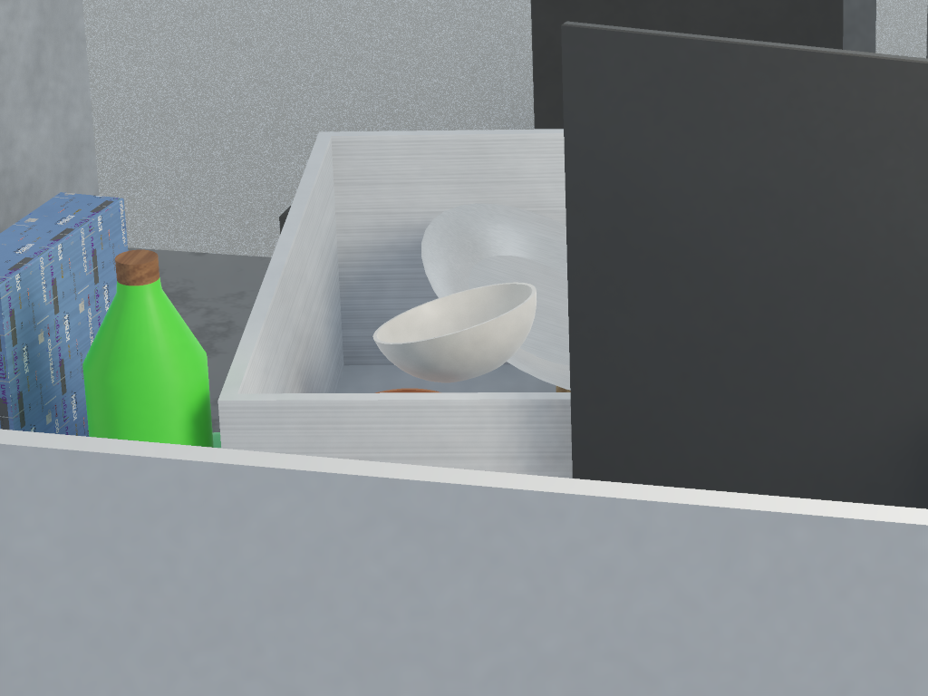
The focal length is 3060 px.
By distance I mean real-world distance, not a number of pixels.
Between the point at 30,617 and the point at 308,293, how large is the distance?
0.718m

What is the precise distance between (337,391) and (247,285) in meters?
0.296

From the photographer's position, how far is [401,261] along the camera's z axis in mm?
2711

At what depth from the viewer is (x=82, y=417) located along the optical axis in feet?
7.599

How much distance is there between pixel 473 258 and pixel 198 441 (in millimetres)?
480

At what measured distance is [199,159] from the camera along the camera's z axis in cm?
584.5

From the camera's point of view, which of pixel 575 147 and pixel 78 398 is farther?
pixel 78 398

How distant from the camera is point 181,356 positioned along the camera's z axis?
2.143 metres

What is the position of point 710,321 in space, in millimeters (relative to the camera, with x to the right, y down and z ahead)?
(161, -18, 2003)

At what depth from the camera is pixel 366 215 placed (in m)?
2.697

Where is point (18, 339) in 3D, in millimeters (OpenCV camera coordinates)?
(-322, -6, 2210)

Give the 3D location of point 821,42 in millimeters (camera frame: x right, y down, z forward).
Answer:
(628, -537, 5368)

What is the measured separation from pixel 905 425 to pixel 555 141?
759mm

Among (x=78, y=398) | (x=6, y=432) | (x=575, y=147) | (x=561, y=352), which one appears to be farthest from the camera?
(x=561, y=352)

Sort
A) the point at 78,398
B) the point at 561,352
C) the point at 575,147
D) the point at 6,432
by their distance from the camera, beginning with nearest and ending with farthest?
the point at 6,432, the point at 575,147, the point at 78,398, the point at 561,352

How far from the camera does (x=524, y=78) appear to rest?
20.516 ft

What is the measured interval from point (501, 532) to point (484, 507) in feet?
0.057

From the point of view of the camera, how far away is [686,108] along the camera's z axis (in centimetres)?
195.5

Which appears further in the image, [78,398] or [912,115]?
[78,398]

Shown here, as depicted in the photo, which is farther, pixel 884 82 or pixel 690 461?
pixel 690 461

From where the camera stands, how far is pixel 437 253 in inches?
100.23

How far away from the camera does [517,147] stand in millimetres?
2663

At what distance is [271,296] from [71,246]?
0.156 meters
